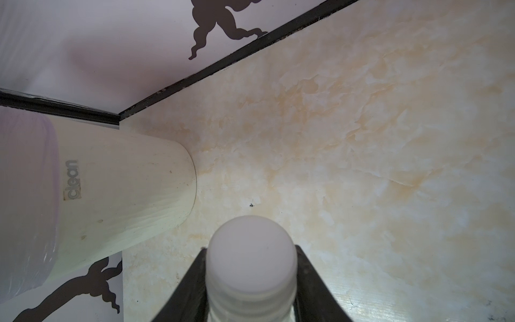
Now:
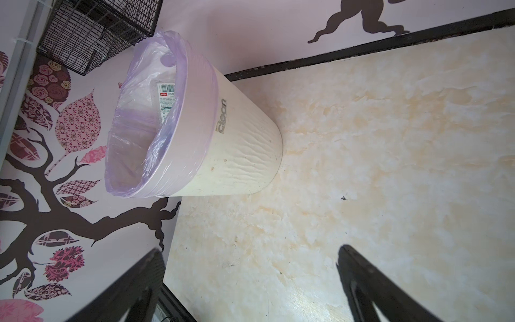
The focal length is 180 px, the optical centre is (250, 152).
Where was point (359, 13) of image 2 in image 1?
[216, 24]
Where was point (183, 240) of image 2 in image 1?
[133, 293]
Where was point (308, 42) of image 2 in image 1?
[189, 58]
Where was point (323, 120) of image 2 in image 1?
[220, 133]
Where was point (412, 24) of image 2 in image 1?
[266, 24]
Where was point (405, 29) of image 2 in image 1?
[262, 30]
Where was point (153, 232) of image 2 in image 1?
[99, 297]
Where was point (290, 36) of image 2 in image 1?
[169, 58]
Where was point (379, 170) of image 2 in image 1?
[271, 170]
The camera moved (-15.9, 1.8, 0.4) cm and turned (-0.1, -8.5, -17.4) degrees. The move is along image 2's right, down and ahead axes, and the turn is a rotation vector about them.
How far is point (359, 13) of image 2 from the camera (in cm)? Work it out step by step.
Same point in image 1: (216, 24)
Lens distortion: small, but non-square pixels can throw off triangulation
Depth ≈ 36.1 cm
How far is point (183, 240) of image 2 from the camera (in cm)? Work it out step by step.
Same point in image 1: (133, 293)
Lens distortion: small, but non-square pixels can throw off triangulation
Depth ≈ 62.1 cm
